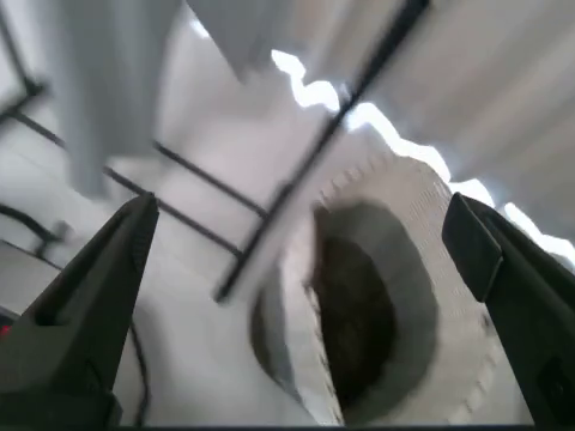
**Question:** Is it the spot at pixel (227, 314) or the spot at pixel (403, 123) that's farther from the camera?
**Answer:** The spot at pixel (403, 123).

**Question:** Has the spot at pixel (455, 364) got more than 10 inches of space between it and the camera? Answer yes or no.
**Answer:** Yes.

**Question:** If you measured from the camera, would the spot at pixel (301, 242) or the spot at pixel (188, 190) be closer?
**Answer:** The spot at pixel (301, 242).

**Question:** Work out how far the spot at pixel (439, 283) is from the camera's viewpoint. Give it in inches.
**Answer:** 29.6 inches.

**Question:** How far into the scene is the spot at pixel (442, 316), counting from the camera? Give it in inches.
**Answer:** 28.7 inches.

